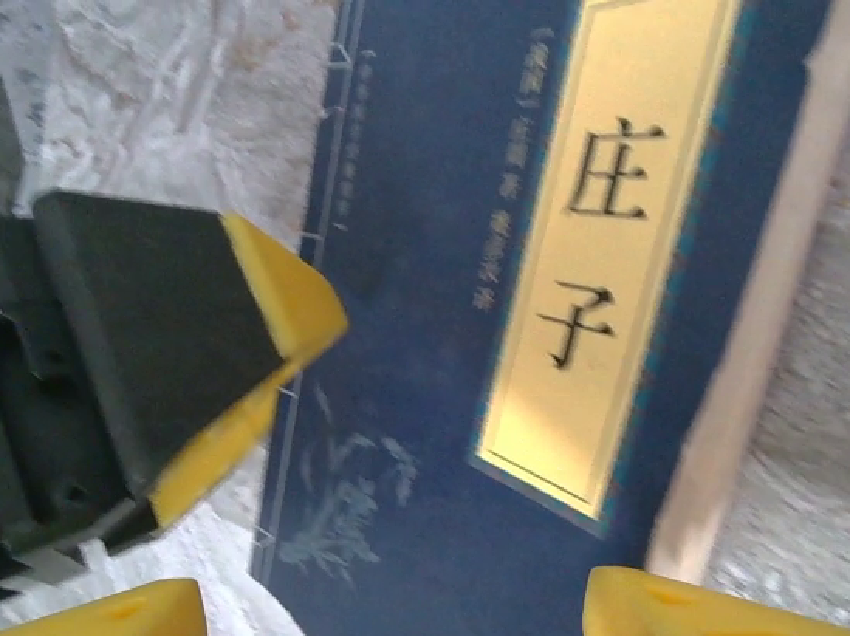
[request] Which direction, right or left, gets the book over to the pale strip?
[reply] Right
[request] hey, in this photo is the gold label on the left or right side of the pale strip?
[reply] Left
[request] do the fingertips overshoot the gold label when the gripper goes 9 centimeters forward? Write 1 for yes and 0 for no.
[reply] 1
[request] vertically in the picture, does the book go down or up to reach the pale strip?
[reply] Up
